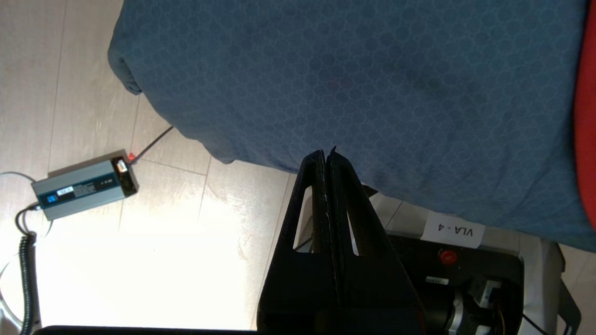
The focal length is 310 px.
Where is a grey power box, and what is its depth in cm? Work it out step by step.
Pixel: (96, 185)
Edges: (78, 168), (91, 208)
Size in pixels = sqrt((91 - 78)**2 + (208 - 168)**2) = 42 px
Actual size ~ 10.0 cm
Distance from the camera = focal length * actual size / size in pixels = 310 * 10.0 / 42 = 73.8 cm
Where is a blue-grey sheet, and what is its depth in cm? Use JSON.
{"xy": [423, 83], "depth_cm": 16.4}
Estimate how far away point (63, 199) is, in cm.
73.4
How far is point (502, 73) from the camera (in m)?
0.157
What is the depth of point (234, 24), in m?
0.165
